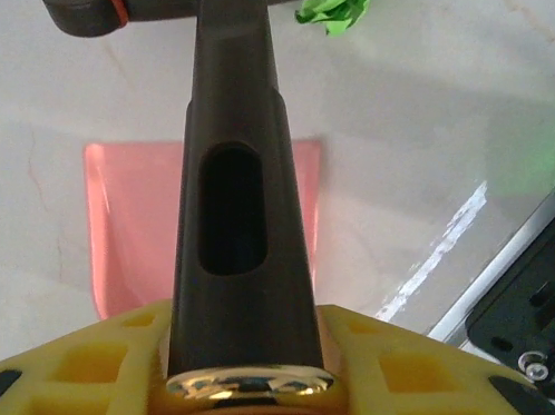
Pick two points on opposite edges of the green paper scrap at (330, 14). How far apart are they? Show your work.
True span ≈ 3.2 cm
Opposite edges: (301, 23), (369, 4)
Apparent span = √((369 - 301)² + (23 - 4)²) = 71 px
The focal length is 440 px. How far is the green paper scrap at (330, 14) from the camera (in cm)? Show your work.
Depth = focal length × true span / apparent span = 440 × 3.2 / 71 = 19.8 cm
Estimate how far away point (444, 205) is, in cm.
21.8
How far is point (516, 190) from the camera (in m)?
0.206
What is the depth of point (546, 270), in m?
0.214
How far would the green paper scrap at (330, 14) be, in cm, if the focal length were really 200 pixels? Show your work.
Depth = focal length × true span / apparent span = 200 × 3.2 / 71 = 9.0 cm
